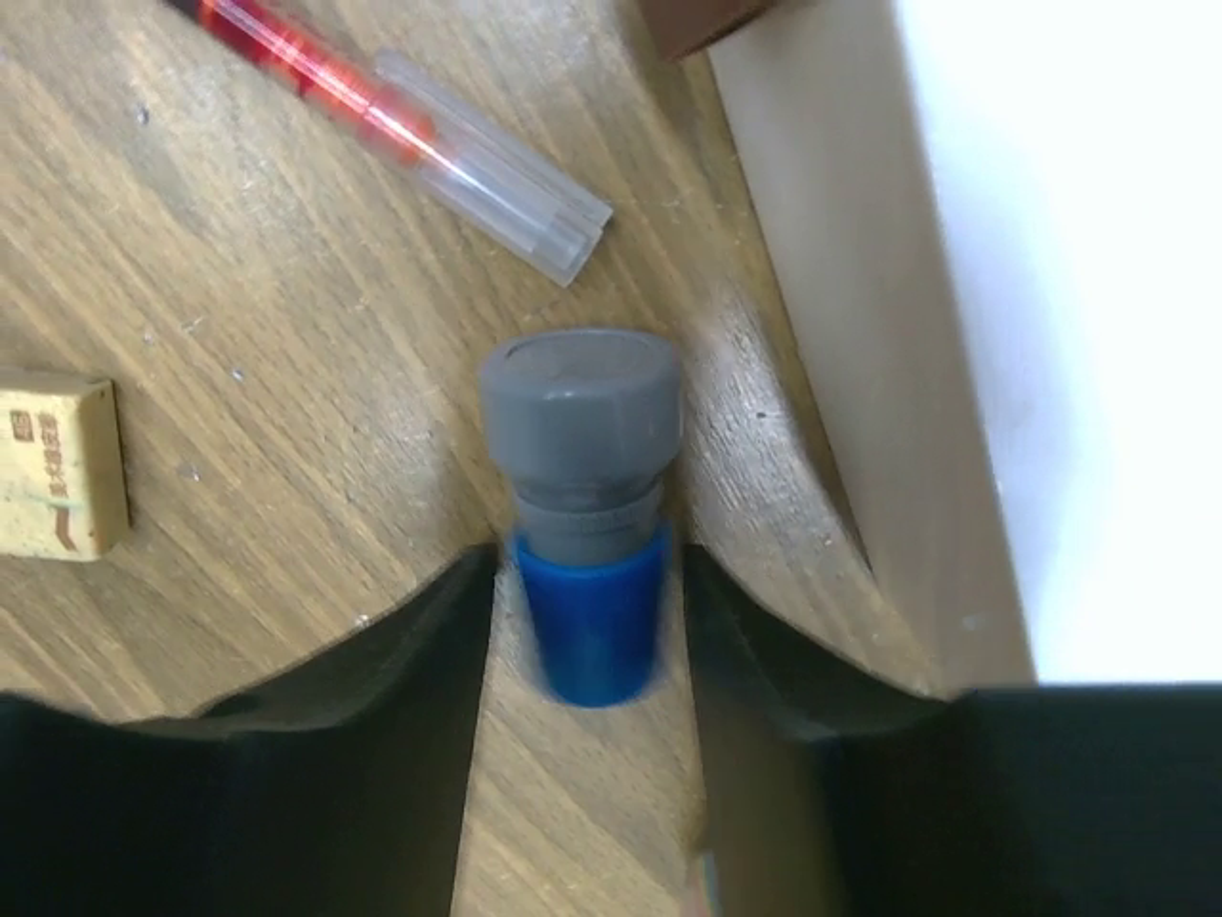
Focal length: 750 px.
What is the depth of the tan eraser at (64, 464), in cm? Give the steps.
Actual size: about 3.4 cm
Endpoints: (64, 375), (64, 558)
Apparent size = 558 - 375 = 183 px
Distance from the camera = focal length * actual size / apparent size = 750 * 3.4 / 183 = 13.9 cm
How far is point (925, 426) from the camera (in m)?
0.082
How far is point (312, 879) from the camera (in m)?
0.066
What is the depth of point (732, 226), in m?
0.130
